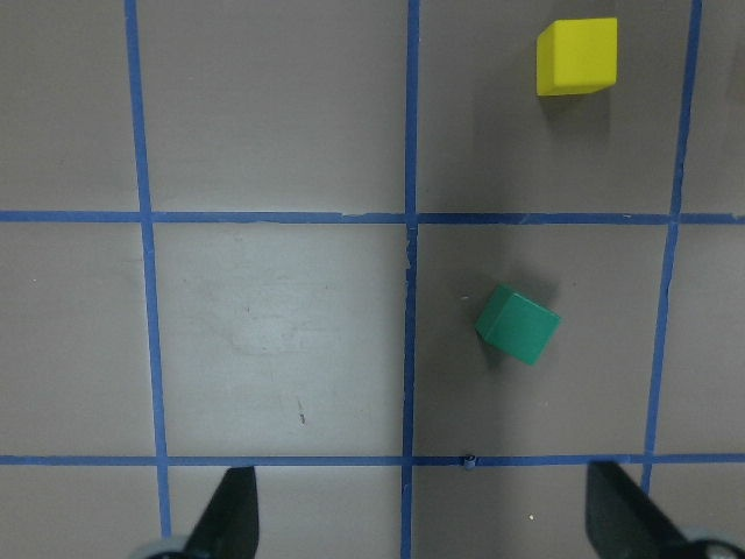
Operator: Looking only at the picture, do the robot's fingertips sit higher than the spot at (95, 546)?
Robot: yes
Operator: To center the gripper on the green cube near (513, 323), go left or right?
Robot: right
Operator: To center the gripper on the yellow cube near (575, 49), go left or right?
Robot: right
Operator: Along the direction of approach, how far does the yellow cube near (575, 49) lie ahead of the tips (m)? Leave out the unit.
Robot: 0.285
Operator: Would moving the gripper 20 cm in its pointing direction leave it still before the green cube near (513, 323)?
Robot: yes
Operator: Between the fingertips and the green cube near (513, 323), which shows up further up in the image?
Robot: the green cube near (513, 323)
